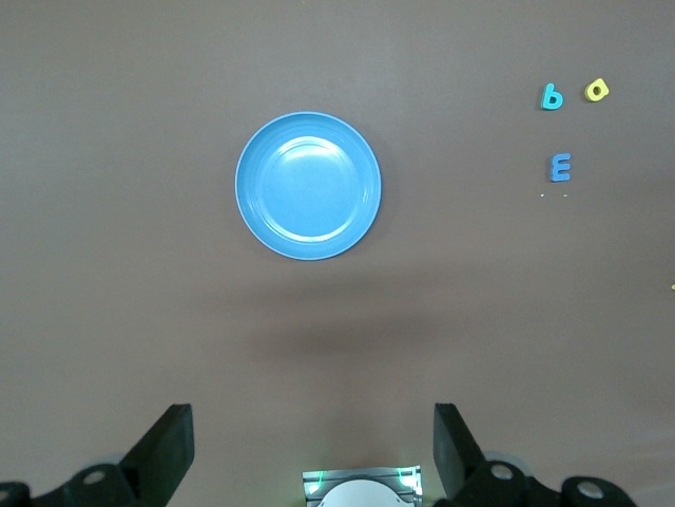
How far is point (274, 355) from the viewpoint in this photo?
62.7 cm

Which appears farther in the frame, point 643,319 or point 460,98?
point 643,319

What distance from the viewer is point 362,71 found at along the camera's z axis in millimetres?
543

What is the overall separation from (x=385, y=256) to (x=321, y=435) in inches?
12.16

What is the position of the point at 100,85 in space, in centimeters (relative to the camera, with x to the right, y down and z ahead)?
(-32.7, -23.6, 55.2)

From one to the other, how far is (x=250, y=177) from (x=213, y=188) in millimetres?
60

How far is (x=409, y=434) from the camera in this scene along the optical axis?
650 mm

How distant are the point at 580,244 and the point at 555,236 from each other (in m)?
0.040

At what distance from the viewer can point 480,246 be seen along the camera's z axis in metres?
0.587

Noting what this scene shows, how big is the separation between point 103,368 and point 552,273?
69.8cm

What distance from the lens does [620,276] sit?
1.944 feet

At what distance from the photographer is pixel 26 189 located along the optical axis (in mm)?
582

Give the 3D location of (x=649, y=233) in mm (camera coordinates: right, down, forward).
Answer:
(442, -35, 580)

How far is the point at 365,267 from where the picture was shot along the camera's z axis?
23.49 inches

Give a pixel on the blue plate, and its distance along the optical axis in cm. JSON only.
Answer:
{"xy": [308, 187], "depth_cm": 56.9}

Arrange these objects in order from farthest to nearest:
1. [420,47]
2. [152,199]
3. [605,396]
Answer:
[605,396], [152,199], [420,47]

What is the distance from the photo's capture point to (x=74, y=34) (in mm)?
540

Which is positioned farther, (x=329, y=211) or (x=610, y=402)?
(x=610, y=402)
